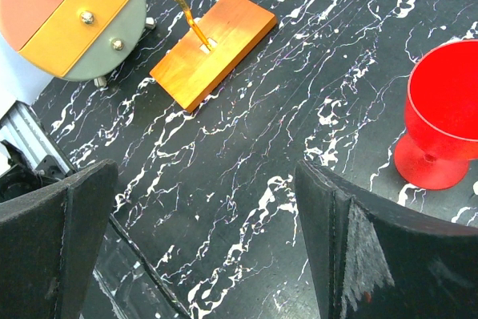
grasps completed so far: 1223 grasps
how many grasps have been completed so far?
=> 1223 grasps have been completed so far.
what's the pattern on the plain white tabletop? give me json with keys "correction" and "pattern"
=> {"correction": "the tabletop isn't plain white, it's black with white veins", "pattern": "marble-like"}
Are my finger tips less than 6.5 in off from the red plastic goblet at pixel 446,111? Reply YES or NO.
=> NO
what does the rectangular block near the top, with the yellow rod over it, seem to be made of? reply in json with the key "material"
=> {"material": "wood"}
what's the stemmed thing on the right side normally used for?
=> drinking from
